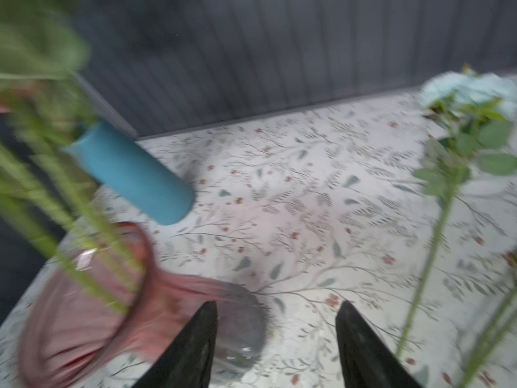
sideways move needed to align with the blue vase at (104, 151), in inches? 10.1 inches left
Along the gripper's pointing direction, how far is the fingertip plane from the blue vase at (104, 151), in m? 0.257 meters
